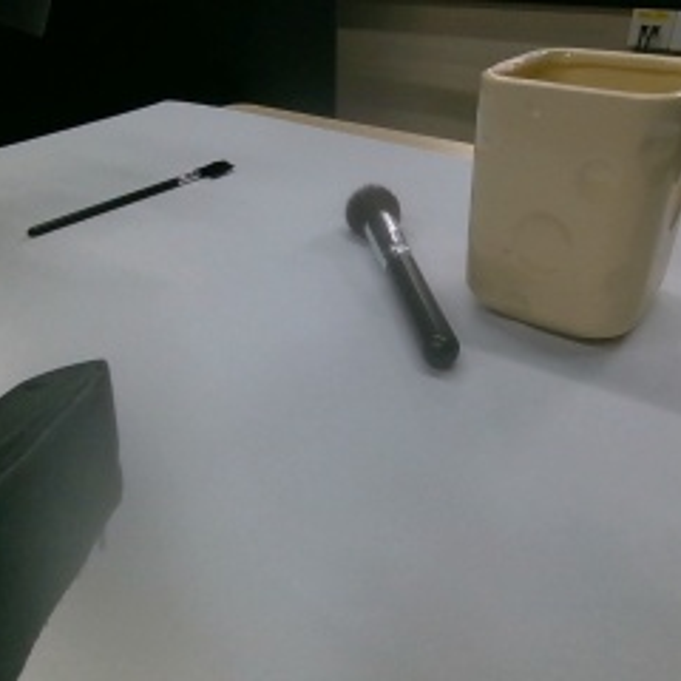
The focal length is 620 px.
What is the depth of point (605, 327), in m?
0.267
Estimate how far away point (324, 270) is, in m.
0.344
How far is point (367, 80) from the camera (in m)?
1.760
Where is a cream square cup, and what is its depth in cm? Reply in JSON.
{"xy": [588, 112], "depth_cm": 22.5}
